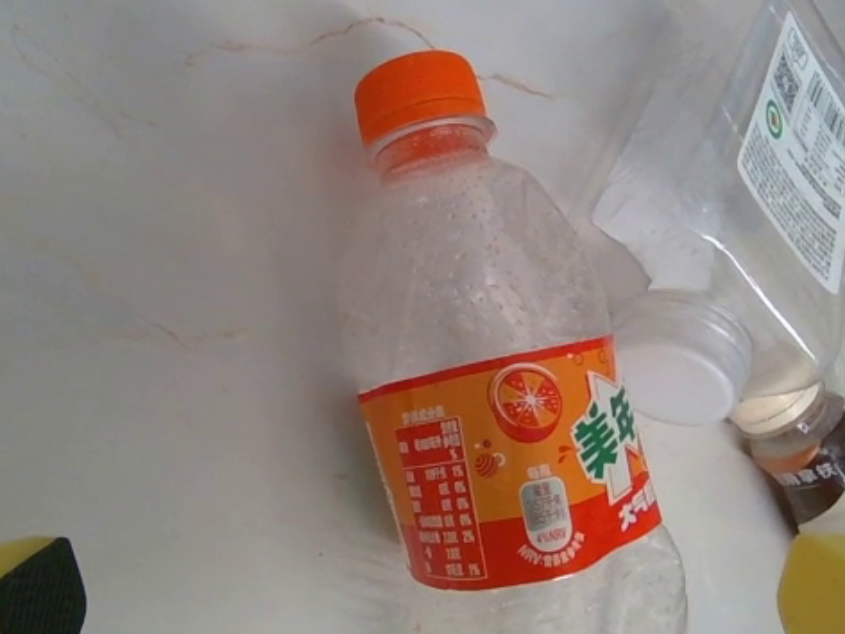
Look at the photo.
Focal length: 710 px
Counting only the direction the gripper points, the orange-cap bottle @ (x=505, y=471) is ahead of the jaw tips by 3.5cm.
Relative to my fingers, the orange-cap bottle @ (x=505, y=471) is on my right.
